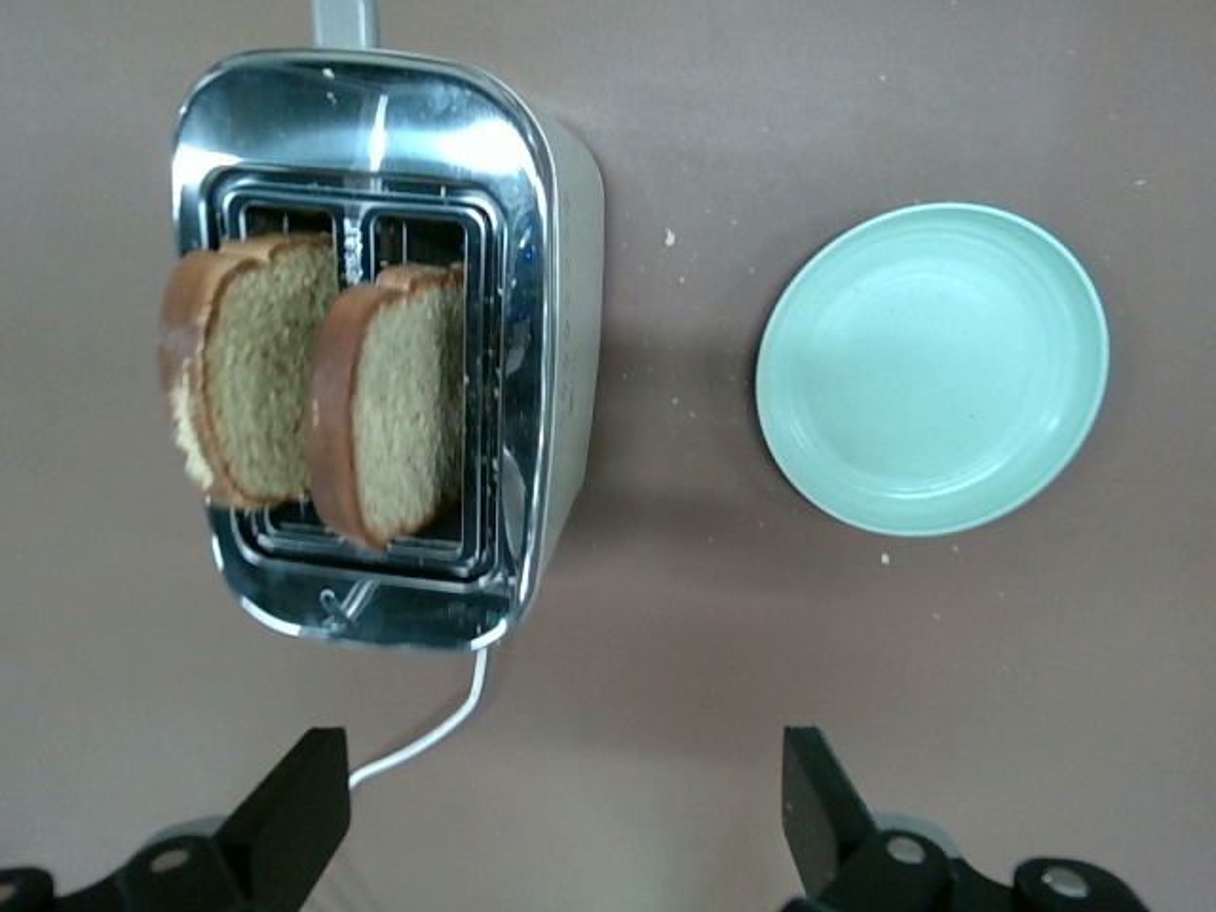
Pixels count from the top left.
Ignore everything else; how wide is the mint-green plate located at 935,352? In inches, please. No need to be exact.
8 in
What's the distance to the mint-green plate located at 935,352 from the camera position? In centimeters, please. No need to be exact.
44 cm
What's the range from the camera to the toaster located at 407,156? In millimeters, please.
266 mm
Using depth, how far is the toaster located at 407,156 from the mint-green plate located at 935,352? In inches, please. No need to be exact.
13 in
